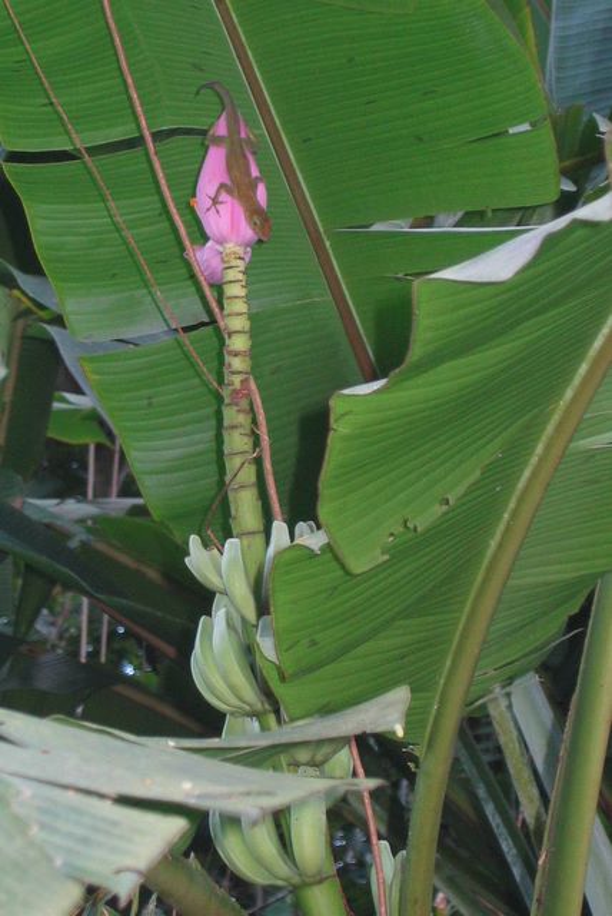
Estimate the distance from the camera to the flower stem @ (240, 414).
Answer: The depth is 103.6 cm.
Let's figure out how wide the green banana @ (236, 664) is.
Answer: Approximately 2.1 cm.
Test: the purple-pink flower bud @ (222, 193) width greater than 10 cm? Write 1 for yes and 0 for no.
Answer: 0
Could you tell me whether the flower stem @ (240, 414) would fit into a gap 3 cm wide? Write 1 for yes and 0 for no.
Answer: 1
How much is the width of the lizard @ (239, 166)?
Answer: The lizard @ (239, 166): about 1.5 cm.
If I'm looking through this camera, how far away is the green banana @ (236, 664)?
Answer: About 107.5 cm.
How far is the purple-pink flower bud @ (222, 193) from the flower stem @ (240, 414)?
Answer: ~15.2 cm
